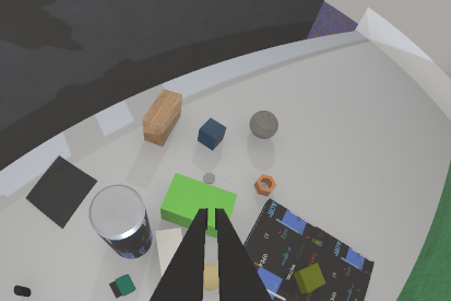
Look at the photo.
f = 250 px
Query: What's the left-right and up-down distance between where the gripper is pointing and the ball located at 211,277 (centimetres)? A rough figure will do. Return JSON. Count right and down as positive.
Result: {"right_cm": 0, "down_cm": 16}
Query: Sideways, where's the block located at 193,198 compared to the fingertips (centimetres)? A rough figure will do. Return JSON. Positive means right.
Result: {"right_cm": -3}
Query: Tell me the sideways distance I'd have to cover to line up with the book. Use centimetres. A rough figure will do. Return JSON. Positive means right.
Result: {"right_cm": 13}
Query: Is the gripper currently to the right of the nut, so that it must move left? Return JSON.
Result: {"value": false}
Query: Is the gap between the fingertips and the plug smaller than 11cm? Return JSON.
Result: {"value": false}
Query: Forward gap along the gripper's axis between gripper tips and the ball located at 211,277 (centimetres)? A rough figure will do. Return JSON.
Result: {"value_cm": 13}
